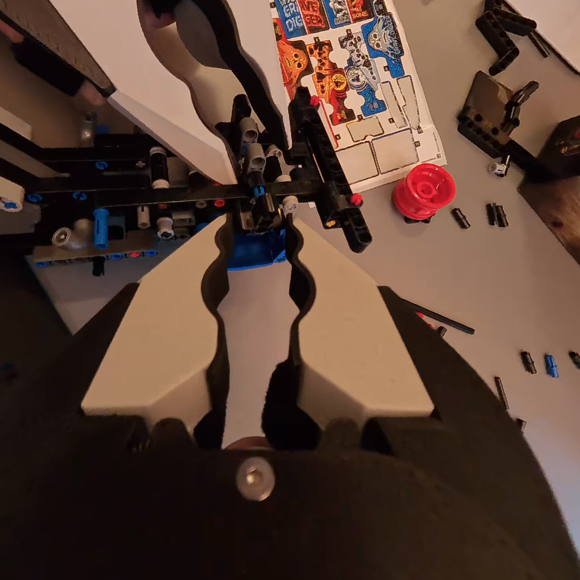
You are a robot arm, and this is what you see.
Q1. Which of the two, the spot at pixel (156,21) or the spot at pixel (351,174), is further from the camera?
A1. the spot at pixel (351,174)

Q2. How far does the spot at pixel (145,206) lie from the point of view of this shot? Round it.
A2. 13cm

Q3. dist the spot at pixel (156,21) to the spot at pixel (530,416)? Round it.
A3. 35cm

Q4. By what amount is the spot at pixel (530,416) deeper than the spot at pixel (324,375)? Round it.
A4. 21cm

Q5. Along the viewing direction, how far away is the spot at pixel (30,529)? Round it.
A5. 5cm

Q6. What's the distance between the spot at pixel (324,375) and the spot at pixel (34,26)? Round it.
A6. 12cm

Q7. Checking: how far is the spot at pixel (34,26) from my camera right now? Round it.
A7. 8cm

